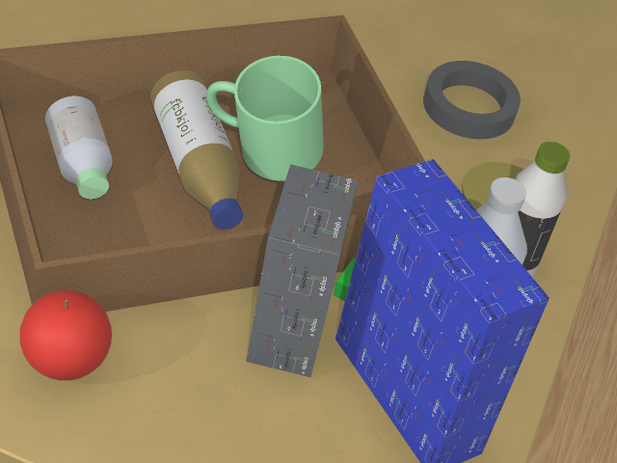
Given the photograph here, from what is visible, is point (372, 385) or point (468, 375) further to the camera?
point (372, 385)

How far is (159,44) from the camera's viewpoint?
135.8 centimetres

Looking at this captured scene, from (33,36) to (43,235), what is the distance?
309 millimetres

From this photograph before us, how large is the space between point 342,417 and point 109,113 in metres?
0.44

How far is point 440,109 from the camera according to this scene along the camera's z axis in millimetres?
1420

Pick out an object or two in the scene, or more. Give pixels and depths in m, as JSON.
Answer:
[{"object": "mug", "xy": [275, 101], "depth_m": 1.321}]

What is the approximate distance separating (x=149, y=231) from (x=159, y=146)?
0.12 m

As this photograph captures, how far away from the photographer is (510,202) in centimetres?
105.3

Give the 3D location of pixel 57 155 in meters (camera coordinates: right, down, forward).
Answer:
(-0.249, -0.075, 1.267)

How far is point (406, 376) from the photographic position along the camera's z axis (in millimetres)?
1097

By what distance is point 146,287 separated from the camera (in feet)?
3.86

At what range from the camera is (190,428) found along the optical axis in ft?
3.64

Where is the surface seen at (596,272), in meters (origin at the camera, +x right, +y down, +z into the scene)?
(0.528, 0.075, 2.341)

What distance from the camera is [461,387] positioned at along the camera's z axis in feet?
3.35

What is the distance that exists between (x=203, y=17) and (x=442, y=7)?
0.996 ft

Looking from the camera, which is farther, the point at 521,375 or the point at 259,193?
the point at 259,193

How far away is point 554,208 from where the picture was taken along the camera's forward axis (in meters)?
1.22
